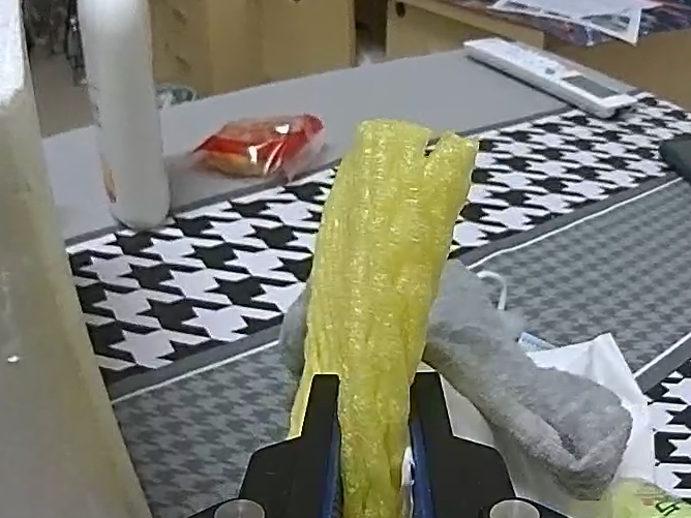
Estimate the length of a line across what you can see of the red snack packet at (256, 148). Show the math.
Physical size ≈ 7.7 cm
Endpoints: (198, 154), (315, 144)
Size in the image = √((315 − 198)² + (154 − 144)²) = 117 px
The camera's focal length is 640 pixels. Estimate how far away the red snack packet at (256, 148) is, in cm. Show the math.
Distance from the camera = focal length × physical size / size in the image = 640 × 7.7 / 117 = 42.1 cm
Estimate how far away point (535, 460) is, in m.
0.14
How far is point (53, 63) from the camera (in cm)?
287.8
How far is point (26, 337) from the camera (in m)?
0.12
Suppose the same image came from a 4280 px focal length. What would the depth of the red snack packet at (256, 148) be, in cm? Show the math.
Distance from the camera = focal length × physical size / size in the image = 4280 × 7.7 / 117 = 281.7 cm
